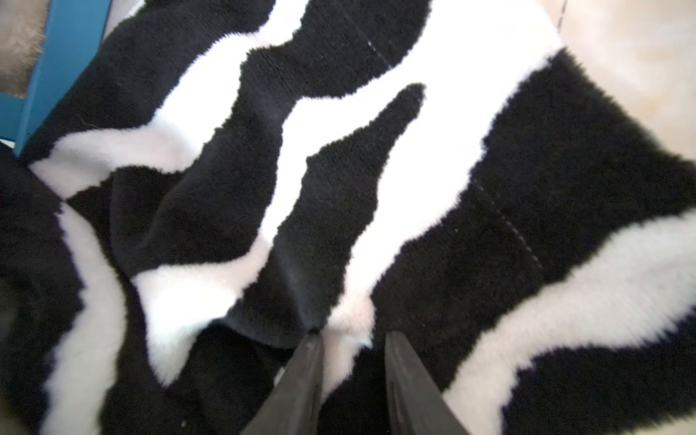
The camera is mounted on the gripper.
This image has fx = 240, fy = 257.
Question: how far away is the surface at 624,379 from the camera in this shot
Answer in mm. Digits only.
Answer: 76

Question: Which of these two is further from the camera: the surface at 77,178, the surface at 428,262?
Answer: surface at 77,178

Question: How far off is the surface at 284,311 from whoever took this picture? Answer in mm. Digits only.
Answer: 98

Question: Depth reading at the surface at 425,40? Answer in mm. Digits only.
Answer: 98

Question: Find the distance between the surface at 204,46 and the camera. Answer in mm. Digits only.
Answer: 112

